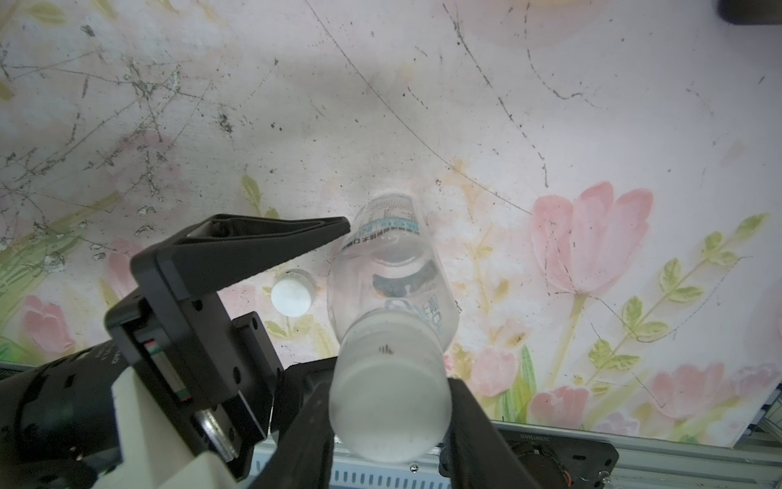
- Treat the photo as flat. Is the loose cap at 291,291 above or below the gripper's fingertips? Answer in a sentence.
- In the photo, the loose cap at 291,291 is above the gripper's fingertips.
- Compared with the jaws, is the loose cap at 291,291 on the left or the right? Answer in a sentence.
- To line up with the loose cap at 291,291, the gripper must shift left.
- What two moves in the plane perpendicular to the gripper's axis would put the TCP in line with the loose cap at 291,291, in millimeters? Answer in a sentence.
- The alignment correction needed for the loose cap at 291,291 in the end effector's frame is 92 millimeters to the left and 69 millimeters down.
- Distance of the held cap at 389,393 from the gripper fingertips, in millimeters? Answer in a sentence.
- The distance from the fingertips to the held cap at 389,393 is 15 millimeters.
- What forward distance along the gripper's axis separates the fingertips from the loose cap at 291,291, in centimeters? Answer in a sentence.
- Along the tool axis, the loose cap at 291,291 sits beyond the tool tip by 15 centimeters.
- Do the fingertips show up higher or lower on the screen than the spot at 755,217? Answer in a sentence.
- The fingertips are lower in the image.
